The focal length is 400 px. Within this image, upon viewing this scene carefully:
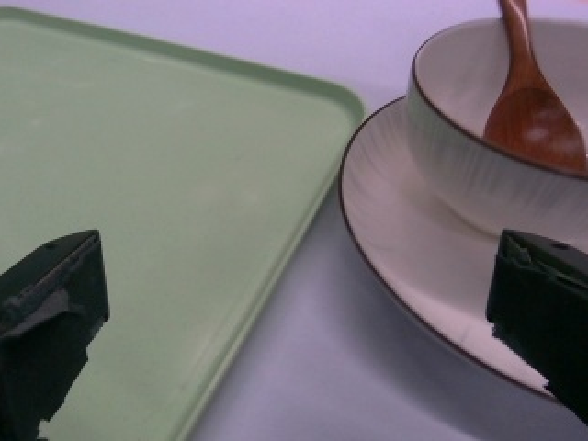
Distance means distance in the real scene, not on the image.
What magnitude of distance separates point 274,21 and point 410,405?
323 mm

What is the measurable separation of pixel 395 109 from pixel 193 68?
0.525ft

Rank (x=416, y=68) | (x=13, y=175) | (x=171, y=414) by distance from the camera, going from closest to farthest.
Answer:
(x=171, y=414), (x=416, y=68), (x=13, y=175)

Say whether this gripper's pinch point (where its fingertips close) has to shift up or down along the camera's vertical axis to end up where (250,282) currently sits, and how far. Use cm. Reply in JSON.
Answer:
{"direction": "down", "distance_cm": 2.2}

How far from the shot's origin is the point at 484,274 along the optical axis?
0.183 meters

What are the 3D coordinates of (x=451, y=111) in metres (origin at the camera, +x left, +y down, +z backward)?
(-0.081, -0.057, -0.213)

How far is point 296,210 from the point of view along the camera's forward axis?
0.209 meters

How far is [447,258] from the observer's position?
0.618 feet

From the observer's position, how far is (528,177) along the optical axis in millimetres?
134

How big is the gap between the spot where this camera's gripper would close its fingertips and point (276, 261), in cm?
7.8

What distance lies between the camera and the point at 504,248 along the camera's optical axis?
90 mm

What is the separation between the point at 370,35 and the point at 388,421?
0.296 metres

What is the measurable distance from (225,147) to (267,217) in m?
0.062

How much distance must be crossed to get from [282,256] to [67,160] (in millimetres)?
148

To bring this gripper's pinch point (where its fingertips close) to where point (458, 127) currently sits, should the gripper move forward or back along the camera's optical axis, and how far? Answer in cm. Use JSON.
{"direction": "forward", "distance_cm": 3.0}

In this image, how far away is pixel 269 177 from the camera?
0.225 metres

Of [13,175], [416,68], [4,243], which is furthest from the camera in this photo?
[13,175]

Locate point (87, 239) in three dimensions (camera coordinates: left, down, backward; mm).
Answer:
(42, 4, -78)

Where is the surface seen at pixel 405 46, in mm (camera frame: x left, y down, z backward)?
(-88, -139, -326)

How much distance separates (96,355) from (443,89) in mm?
202

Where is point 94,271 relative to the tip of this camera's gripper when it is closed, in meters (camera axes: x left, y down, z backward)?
(0.041, 0.004, 0.032)

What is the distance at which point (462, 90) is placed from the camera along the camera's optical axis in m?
0.212

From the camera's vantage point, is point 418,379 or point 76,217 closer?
point 418,379

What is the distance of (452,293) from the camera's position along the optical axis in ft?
0.576

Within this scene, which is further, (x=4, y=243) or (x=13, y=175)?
(x=13, y=175)

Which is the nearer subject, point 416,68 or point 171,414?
point 171,414

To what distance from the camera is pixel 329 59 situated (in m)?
0.312
